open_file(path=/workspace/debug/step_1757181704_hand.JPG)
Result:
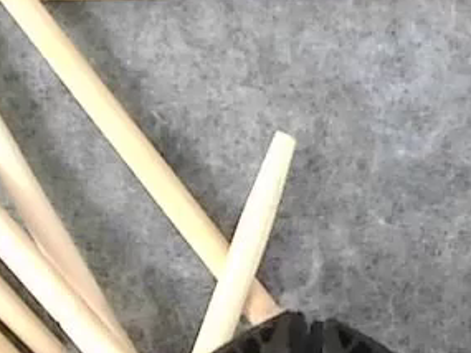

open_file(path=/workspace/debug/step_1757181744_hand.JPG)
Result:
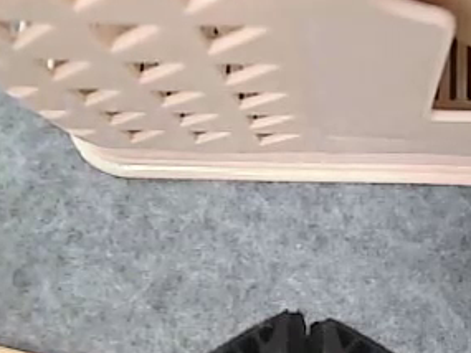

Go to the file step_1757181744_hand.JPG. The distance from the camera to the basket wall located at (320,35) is 11.3 centimeters.
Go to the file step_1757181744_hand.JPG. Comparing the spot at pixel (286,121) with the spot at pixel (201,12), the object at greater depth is the spot at pixel (286,121).
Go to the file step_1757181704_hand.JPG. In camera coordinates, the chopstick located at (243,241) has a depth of 13.1 centimeters.
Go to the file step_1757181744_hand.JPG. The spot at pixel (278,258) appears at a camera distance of 20.3 centimeters.
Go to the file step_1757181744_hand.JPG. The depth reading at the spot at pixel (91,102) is 15.9 centimeters.
